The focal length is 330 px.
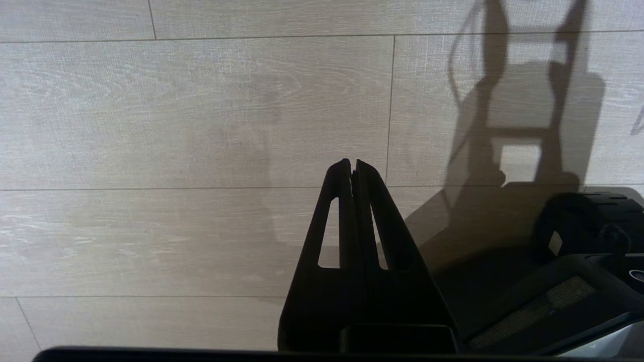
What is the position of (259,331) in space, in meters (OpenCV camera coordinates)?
(-0.112, 0.260, 0.573)

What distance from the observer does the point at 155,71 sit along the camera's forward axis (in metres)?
0.409

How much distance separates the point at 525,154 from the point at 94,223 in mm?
637

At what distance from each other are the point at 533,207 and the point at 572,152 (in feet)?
0.295

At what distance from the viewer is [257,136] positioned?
0.439 metres

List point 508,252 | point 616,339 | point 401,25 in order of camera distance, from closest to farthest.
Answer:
point 616,339 → point 401,25 → point 508,252

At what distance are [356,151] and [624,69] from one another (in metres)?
0.338

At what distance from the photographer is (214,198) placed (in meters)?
0.477

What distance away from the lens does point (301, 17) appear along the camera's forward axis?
1.256 feet

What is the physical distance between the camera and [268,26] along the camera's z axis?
0.387 meters

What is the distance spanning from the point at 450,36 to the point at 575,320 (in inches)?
12.46

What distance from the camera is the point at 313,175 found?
0.459 m

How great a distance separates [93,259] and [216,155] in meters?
0.290

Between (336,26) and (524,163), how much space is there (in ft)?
1.017

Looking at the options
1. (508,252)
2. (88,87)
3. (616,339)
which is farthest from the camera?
(508,252)

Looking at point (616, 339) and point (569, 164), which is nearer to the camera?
point (616, 339)

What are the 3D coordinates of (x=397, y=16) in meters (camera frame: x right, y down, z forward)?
(0.086, -0.195, 0.380)

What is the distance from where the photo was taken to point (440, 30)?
1.264 ft

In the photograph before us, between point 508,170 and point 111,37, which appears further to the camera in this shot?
point 508,170

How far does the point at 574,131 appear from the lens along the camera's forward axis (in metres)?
0.428

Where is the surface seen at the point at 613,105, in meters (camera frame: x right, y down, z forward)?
(0.369, -0.099, 0.414)

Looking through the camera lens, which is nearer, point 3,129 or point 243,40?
point 243,40

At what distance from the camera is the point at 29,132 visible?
17.57 inches
